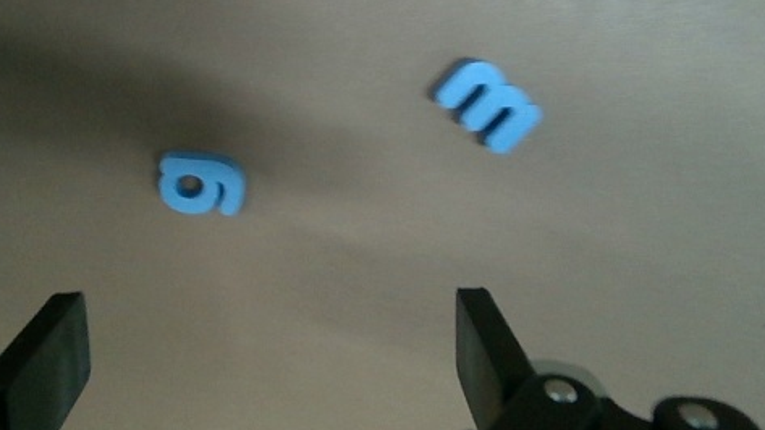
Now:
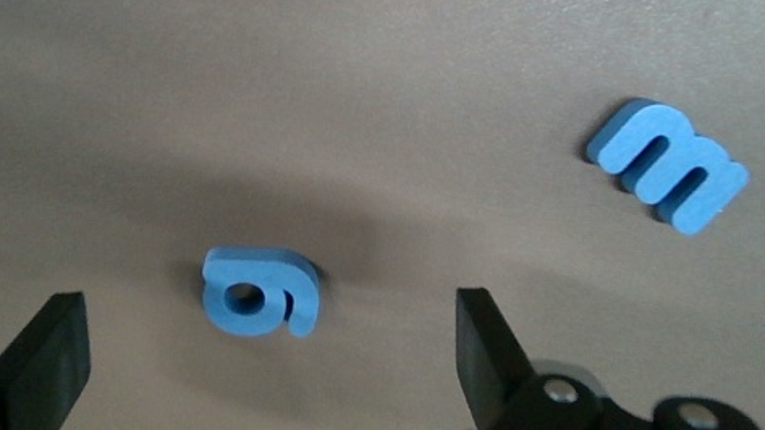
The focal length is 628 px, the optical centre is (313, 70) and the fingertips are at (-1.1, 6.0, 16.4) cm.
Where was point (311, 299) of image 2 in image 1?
[237, 189]
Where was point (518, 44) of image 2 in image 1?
[390, 15]
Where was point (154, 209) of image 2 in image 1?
[125, 117]
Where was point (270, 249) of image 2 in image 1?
[210, 153]
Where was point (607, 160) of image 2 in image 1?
[446, 100]
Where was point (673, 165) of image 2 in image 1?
[490, 105]
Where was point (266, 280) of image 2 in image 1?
[205, 174]
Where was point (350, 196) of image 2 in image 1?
[268, 116]
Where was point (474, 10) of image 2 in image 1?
out of view
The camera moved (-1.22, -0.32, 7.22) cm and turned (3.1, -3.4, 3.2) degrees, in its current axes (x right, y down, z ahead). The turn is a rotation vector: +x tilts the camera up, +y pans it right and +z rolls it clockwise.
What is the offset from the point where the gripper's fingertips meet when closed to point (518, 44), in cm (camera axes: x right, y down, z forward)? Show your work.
In image 1: (390, 15)
Lens distortion: small
With the camera's turn undone = (390, 15) rotated by (-3.1, 3.4, -3.2) degrees = (426, 43)
Disparity in x = 426 − 518 = -92 px
Pixels from centre = 426 − 313 = 113 px
Depth = (focal length × move right − pixels from centre × move ahead) / disparity = (628 × (-1.22) − 113 × 7.22) / (-92) = (-766.16 − 815.86) / (-92) = -1582.02 / (-92) = 17.2 cm
Right of the camera = (x − centre x) × depth / focal length = (518 − 313) × 17.2 / 628 = 5.6 cm
Down from the camera = (y − centre y) × depth / focal length = (44 − 70) × 17.2 / 628 = -0.7 cm
From the fingertips = (right, down, depth) − fingertips = (5.6, -0.7, 17.2) − (-1.1, 6.0, 16.4) = (6.7, -6.7, 0.8) cm
If I closed now, would that point be between the fingertips? no
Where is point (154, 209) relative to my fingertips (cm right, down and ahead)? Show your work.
In image 1: (125, 117)
Lens distortion: small
With the camera's turn undone = (125, 117) rotated by (-3.1, 3.4, -3.2) degrees = (168, 160)
Disparity in y = 160 − 209 = -49 px
Pixels from centre = 160 − 70 = 90 px
Depth = (focal length × move down − pixels from centre × move ahead) / disparity = (628 × (-0.32) − 90 × 7.22) / (-49) = (-200.96 − 649.8) / (-49) = -850.76 / (-49) = 17.4 cm
Right of the camera = (x − centre x) × depth / focal length = (154 − 313) × 17.4 / 628 = -4.4 cm
Down from the camera = (y − centre y) × depth / focal length = (209 − 70) × 17.4 / 628 = 3.9 cm
From the fingertips = (right, down, depth) − fingertips = (-4.4, 3.9, 17.4) − (-1.1, 6.0, 16.4) = (-3.3, -2.1, 1.0) cm
If I closed now, would that point be between the fingertips? no
